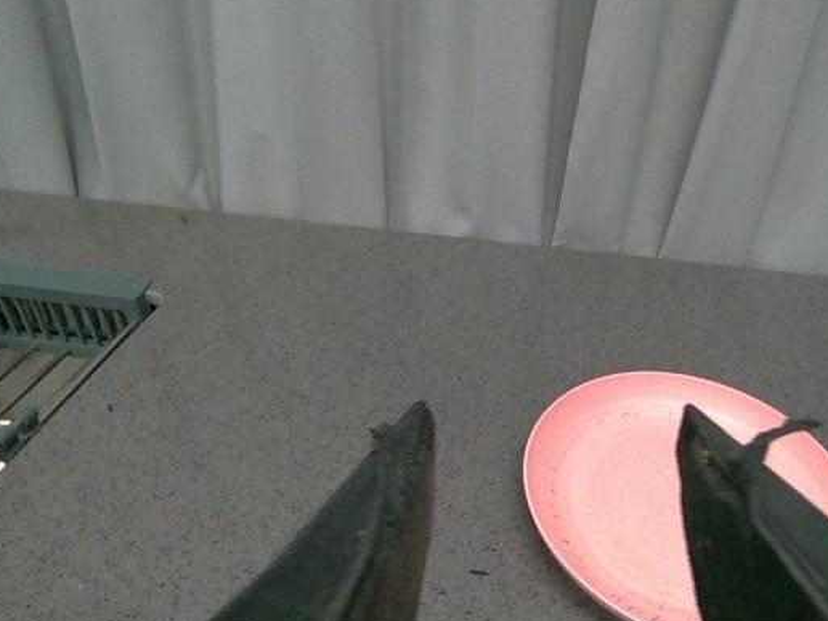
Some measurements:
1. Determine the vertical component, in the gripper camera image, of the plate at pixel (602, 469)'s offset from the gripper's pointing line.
down by 26.8 centimetres
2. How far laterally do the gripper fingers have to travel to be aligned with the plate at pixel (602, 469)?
right by 7.3 centimetres
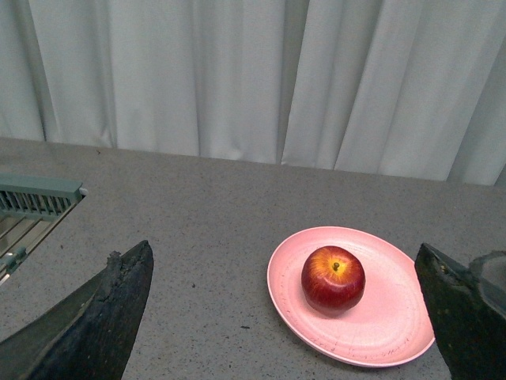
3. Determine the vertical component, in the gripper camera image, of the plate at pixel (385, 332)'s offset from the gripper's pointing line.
down by 27.6 centimetres
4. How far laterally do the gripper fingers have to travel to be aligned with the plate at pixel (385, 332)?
right by 15.6 centimetres
